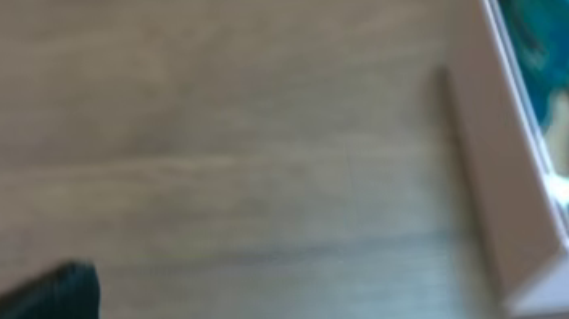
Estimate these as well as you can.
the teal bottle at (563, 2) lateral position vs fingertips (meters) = right by 0.109
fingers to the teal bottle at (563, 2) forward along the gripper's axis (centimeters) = 18.4
